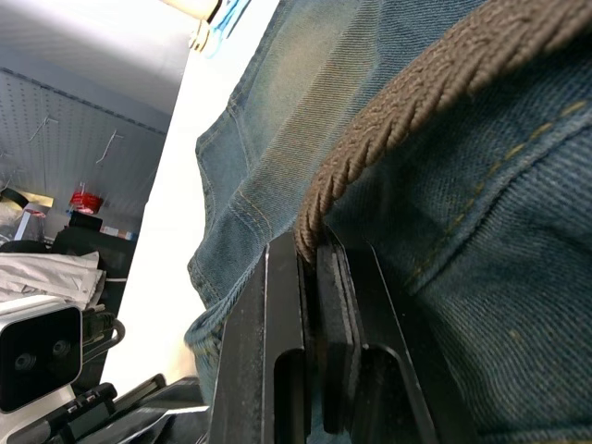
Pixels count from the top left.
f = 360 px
The distance between the lens and pixel (130, 27) is 82 centimetres.
Between pixel (83, 354) and the braided strap at (407, 103), the lens is nearest to the braided strap at (407, 103).
The depth of pixel (393, 294) is 7 centimetres.
The straight-line distance between the braided strap at (407, 103) and pixel (478, 172) is 2 centimetres.
From where the picture was taken, pixel (430, 96) is about 6 centimetres away.
Along the camera's viewing axis, pixel (21, 314) is 17 centimetres out.
Relative to the camera, pixel (478, 172) sits at a depth of 7 centimetres.
